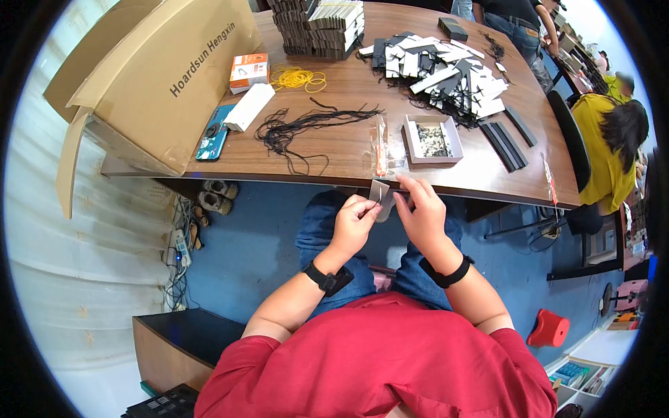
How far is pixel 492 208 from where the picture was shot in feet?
3.213

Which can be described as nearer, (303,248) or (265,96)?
(265,96)

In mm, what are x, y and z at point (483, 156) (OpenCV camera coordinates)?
(320, -109, 372)

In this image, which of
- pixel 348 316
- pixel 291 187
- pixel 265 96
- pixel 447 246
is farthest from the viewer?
pixel 291 187

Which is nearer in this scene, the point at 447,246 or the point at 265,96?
the point at 447,246

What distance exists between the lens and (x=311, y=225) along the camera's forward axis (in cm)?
52.7

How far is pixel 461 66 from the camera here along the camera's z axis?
364mm

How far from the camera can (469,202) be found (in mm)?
1039

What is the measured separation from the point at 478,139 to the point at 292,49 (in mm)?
541

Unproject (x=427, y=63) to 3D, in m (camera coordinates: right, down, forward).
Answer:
(0.224, -0.347, 0.398)

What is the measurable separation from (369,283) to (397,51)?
607 millimetres

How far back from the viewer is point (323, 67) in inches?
18.64

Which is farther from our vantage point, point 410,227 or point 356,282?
point 356,282

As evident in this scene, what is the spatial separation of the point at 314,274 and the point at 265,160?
239 millimetres

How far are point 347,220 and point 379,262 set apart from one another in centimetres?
71.7

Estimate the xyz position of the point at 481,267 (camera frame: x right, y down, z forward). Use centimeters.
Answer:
(86.8, 35.2, 102.6)

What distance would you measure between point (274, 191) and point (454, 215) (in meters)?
1.050

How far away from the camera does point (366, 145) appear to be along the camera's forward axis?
0.397 metres

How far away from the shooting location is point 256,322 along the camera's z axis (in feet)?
1.060

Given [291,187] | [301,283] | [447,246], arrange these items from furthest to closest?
[291,187], [301,283], [447,246]

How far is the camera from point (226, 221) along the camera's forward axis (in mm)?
1173

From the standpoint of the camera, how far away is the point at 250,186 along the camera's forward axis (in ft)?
4.049

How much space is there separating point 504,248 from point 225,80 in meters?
1.562
